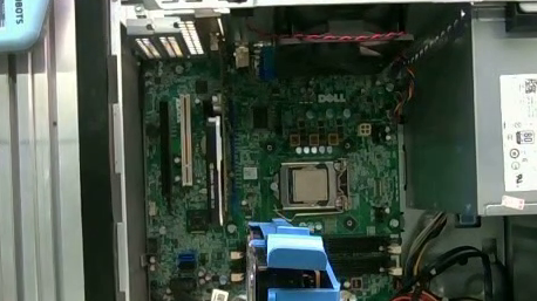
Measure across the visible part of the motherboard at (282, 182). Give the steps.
Real span ≈ 24.3 cm
Endpoints: (145, 185), (398, 180)
Span in pixels = sqrt((398 - 145)^2 + (185 - 180)^2) = 253 px
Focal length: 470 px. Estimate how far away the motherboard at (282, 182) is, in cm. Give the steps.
Depth = focal length * real span / span in pixels = 470 * 24.3 / 253 = 45.1 cm
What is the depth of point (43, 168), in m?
0.46
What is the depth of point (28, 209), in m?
0.46
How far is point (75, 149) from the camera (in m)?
0.46
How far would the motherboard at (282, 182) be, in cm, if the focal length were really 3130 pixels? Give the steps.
Depth = focal length * real span / span in pixels = 3130 * 24.3 / 253 = 300.6 cm
